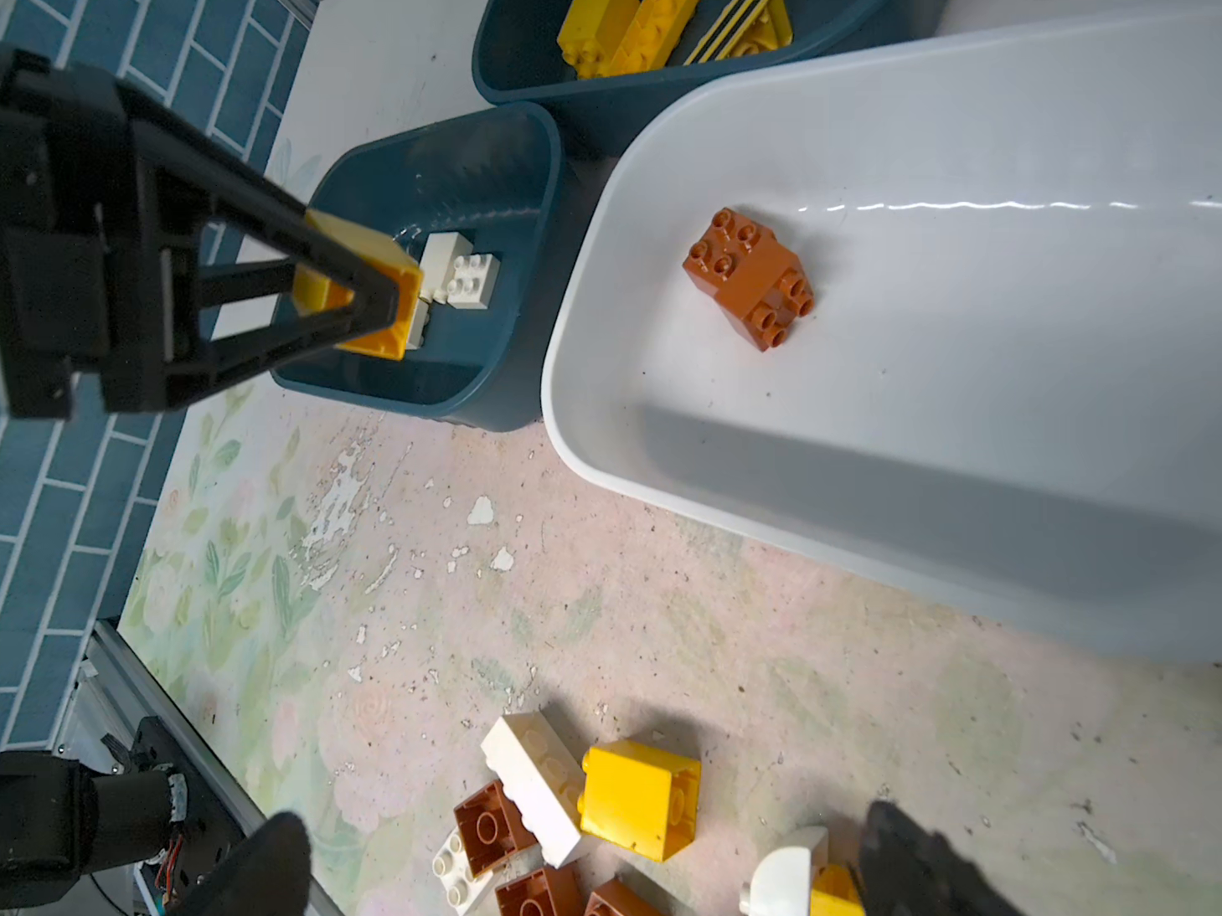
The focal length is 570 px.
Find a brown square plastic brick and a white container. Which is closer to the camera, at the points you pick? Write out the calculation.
Brown square plastic brick: at (540, 903), depth ≈ 25.7 cm
White container: at (1049, 424), depth ≈ 20.2 cm
Depths: 20.2 < 25.7
Answer: white container
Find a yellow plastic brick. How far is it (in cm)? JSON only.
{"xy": [641, 788], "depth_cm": 22.8}
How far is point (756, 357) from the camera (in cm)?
26.7
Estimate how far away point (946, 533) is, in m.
0.21
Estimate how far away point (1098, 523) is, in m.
0.19
